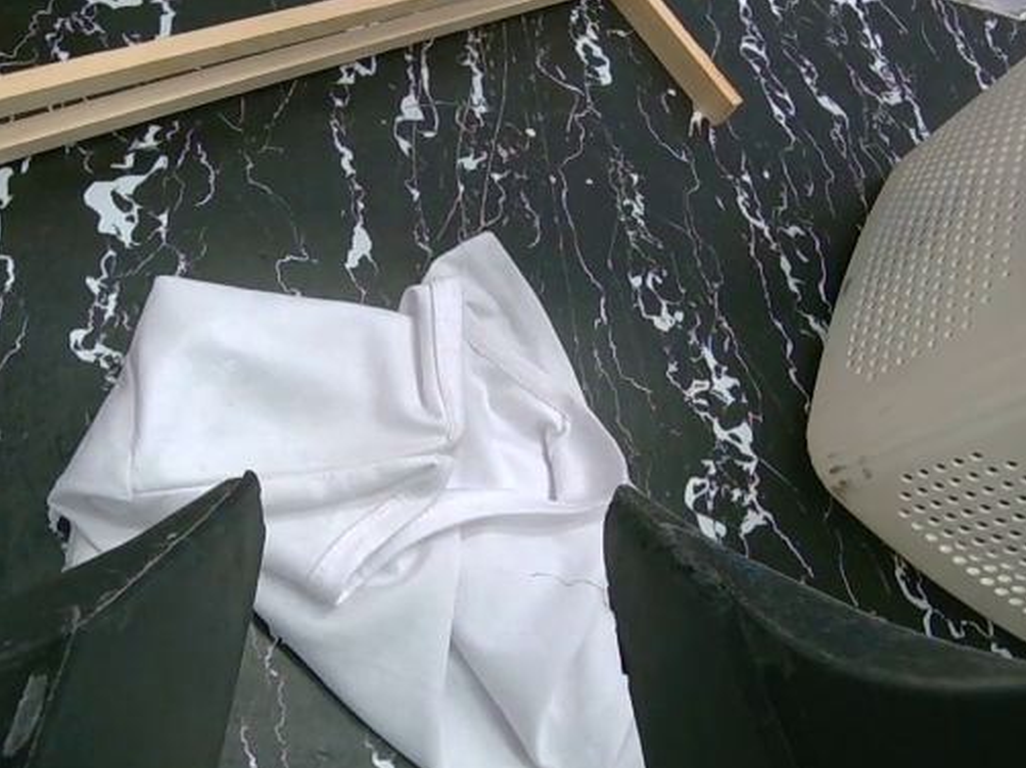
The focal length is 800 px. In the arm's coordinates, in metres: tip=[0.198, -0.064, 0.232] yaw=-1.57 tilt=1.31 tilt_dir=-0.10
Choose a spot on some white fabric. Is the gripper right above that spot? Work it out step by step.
White fabric: at (434, 460)
Going straight down, the gripper lands at: (254, 637)
Error right in the image ≈ 0.062 m
Error up in the image ≈ 0.071 m
Image right, in the arm's axes = (cos(yaw), sin(yaw)) = (cos(-1.57), sin(-1.57)) = (0.001, -1.000)
Image up, in the arm's axes = (-sin(yaw), cos(yaw)) = (1.000, 0.001)
Move = error right * image right + error up * image up = 0.062 * (0.001, -1.000) + 0.071 * (1.000, 0.001) = (0.071, -0.062) m
Target = tip + move = (0.198, -0.064) + (0.071, -0.062) = (0.269, -0.126) m
Length of the move = sqrt(0.071^2 + (-0.062)^2) = 0.094 m
Lined up (within 0.02 m)? 0.094 >= 0.02, so no
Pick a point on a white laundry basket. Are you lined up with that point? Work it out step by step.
White laundry basket: at (959, 401)
Going straight down, the gripper lands at: (254, 637)
Error right in the image ≈ 0.304 m
Error up in the image ≈ 0.110 m
Image right, in the arm's axes = (cos(yaw), sin(yaw)) = (cos(-1.57), sin(-1.57)) = (0.001, -1.000)
Image up, in the arm's axes = (-sin(yaw), cos(yaw)) = (1.000, 0.001)
Move = error right * image right + error up * image up = 0.304 * (0.001, -1.000) + 0.110 * (1.000, 0.001) = (0.110, -0.304) m
Target = tip + move = (0.198, -0.064) + (0.110, -0.304) = (0.308, -0.368) m
Length of the move = sqrt(0.110^2 + (-0.304)^2) = 0.323 m
Lined up (within 0.02 m)? 0.323 >= 0.02, so no
